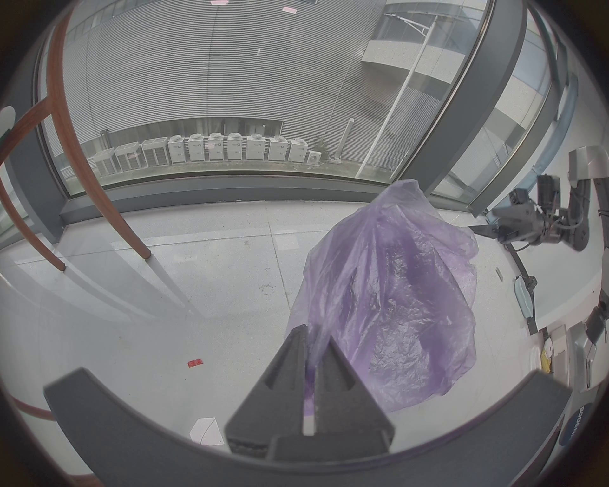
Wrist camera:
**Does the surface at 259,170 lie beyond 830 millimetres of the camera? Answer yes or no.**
No.

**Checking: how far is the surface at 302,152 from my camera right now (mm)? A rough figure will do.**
The distance between the lens and the surface at 302,152 is 486 millimetres.

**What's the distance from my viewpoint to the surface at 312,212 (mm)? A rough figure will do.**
The depth of the surface at 312,212 is 547 millimetres.

